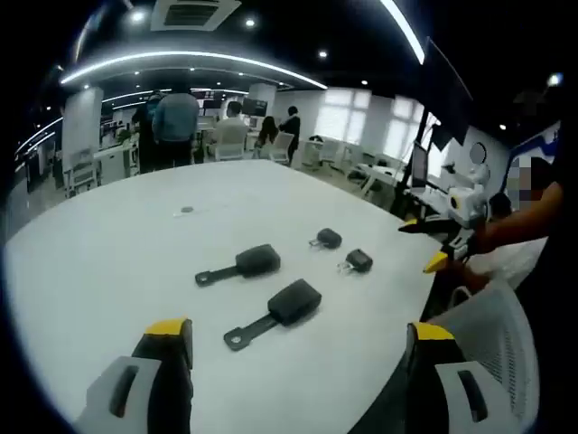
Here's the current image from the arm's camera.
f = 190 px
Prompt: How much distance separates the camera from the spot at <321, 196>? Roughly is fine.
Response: 78cm

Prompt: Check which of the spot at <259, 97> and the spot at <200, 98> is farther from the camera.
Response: The spot at <259, 97>

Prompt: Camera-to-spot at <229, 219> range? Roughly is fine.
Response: 49cm

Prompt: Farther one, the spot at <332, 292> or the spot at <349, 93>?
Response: The spot at <349, 93>

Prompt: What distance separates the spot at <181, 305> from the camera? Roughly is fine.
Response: 24cm

